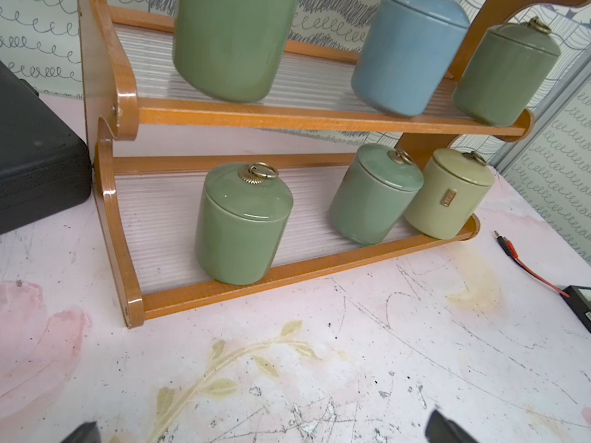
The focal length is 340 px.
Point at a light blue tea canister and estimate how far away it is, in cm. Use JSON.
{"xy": [419, 27], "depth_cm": 26.0}
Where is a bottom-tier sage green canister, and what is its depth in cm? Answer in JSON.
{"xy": [459, 178], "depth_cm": 40.3}
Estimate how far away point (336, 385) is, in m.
0.300
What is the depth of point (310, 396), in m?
0.285
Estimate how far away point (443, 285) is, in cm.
43.7
